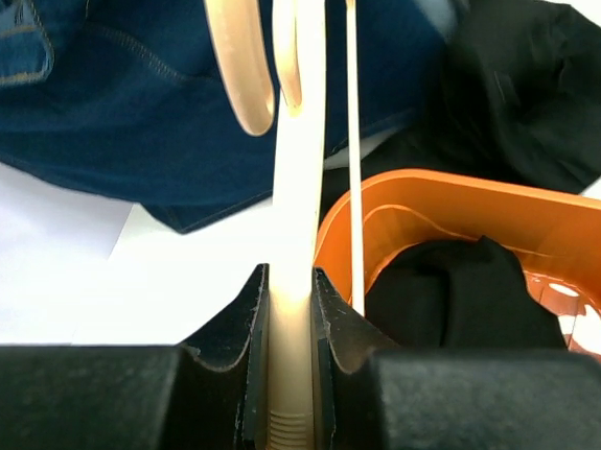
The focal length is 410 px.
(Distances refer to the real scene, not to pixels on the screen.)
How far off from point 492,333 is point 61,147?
1.465ft

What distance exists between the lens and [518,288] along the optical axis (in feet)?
1.111

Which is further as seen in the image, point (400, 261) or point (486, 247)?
point (400, 261)

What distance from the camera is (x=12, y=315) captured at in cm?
55.0

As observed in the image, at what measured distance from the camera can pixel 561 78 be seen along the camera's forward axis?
469 mm

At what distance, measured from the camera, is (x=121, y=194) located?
1.700 ft

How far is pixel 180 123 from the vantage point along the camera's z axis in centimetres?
40.1

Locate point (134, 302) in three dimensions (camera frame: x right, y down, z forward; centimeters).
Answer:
(-25.4, 11.8, 62.0)

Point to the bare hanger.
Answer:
(295,180)

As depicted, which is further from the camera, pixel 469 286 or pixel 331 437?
pixel 469 286

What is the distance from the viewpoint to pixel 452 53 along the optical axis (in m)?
0.396

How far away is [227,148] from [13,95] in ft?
0.649

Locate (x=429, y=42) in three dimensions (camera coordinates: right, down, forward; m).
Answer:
(0.120, -0.172, 0.380)

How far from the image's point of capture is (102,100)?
1.157ft

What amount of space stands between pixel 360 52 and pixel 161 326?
453 millimetres

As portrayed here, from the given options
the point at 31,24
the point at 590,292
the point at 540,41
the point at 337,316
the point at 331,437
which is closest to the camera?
the point at 331,437

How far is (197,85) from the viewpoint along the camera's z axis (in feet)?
1.178

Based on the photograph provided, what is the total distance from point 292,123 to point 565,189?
0.376 m
